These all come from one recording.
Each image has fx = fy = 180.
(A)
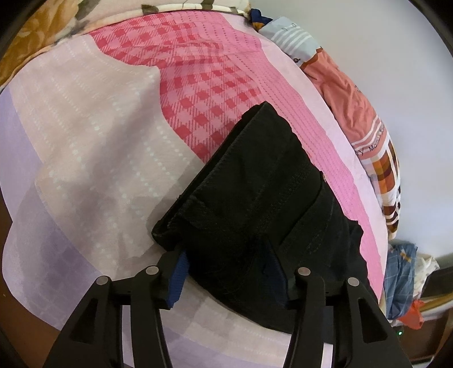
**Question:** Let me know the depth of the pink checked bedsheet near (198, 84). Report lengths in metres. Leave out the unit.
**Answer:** 0.187

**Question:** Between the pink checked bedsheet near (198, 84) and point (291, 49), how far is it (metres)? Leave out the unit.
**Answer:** 0.341

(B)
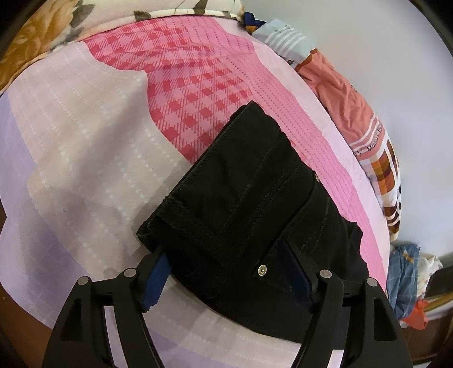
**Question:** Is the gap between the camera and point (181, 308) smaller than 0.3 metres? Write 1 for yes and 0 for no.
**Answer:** 1

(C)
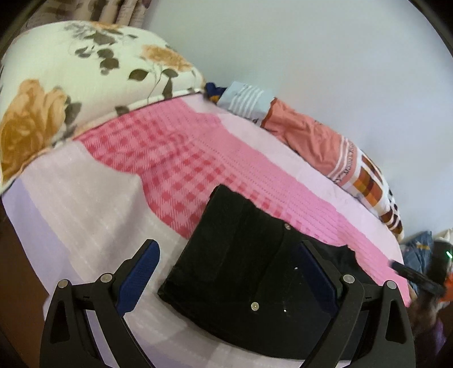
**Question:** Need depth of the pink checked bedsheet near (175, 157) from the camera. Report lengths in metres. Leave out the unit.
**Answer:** 0.290

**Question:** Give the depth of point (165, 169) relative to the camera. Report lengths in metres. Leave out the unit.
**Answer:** 0.260

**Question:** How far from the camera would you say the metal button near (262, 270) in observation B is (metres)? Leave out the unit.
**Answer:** 0.133

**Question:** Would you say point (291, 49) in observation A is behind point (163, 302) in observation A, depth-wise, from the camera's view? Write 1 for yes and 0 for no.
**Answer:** 1

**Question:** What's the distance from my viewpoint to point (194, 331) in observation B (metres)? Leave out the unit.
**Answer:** 0.105

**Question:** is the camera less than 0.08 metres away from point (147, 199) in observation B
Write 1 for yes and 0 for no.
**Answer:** 0

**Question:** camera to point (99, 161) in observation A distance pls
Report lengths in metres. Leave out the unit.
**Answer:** 0.092

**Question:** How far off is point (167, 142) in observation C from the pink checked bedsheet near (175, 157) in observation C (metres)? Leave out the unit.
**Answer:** 0.032

